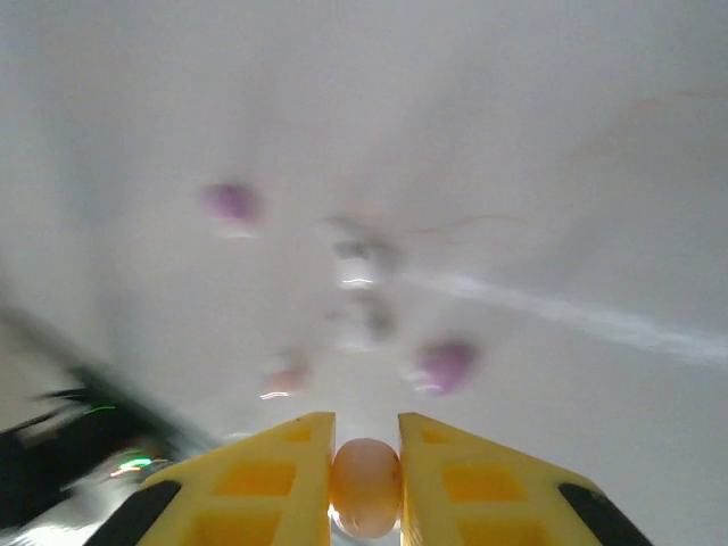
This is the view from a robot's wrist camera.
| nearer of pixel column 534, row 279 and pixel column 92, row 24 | pixel column 534, row 279 |
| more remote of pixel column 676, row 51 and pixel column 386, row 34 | pixel column 386, row 34 |
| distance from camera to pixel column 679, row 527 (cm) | 15.2 |
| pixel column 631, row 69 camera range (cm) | 11.2 |
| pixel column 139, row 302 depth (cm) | 34.2 |
